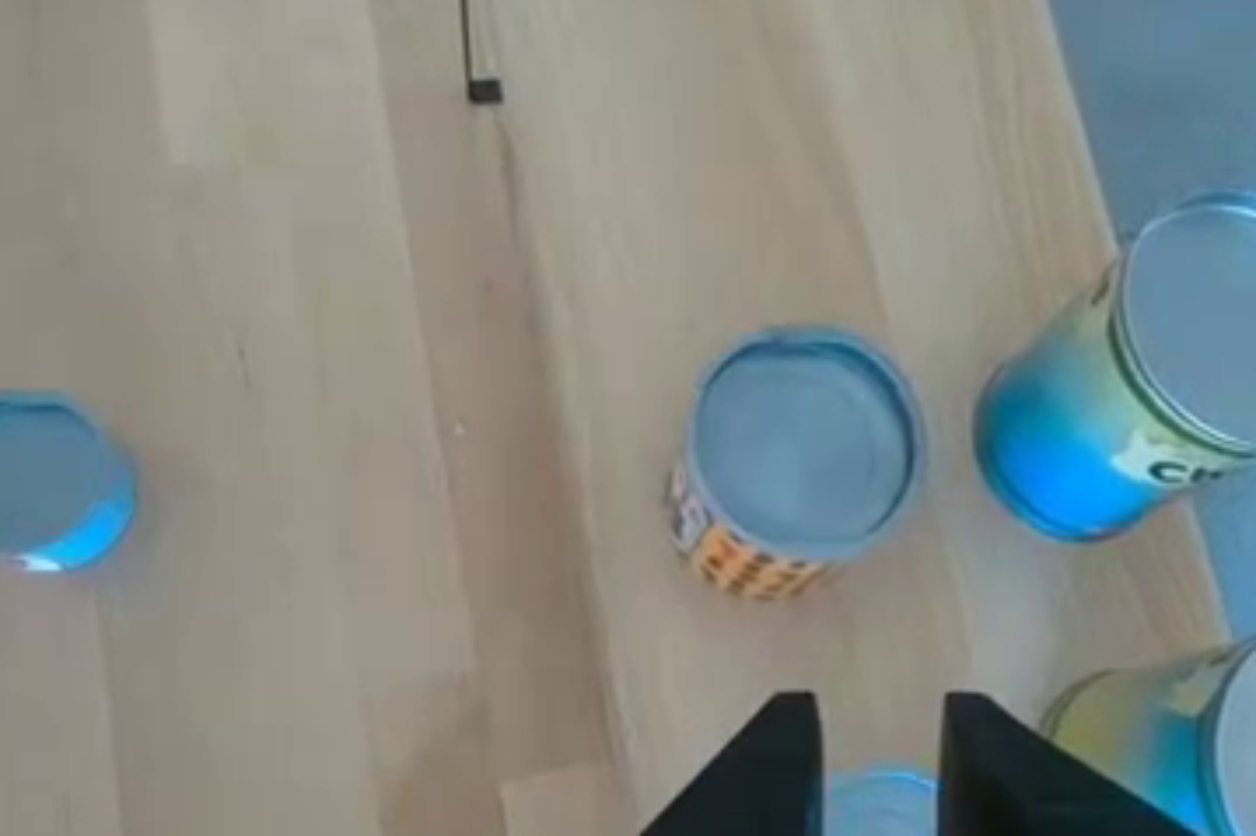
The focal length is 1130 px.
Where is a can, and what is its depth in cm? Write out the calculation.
Position in the image: (1187, 372)
Edge pixels: (1113, 265), (1218, 475)
Span in the image = √((1218 - 1113)² + (475 - 265)²) = 235 px
Physical span ≈ 5.9 cm
Depth = focal length × physical span / span in the image = 1130 × 5.9 / 235 = 28.4 cm
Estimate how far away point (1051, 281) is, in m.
0.38
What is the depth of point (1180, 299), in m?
0.28
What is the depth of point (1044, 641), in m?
0.35
